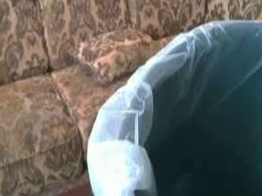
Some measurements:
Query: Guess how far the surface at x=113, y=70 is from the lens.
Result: 4.8 feet
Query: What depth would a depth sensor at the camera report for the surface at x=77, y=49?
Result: 5.7 feet
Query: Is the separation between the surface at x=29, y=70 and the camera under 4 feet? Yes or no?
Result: No
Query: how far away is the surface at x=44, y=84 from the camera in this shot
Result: 5.2 feet
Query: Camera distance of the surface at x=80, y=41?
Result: 5.8 feet
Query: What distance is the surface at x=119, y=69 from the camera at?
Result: 4.8 feet
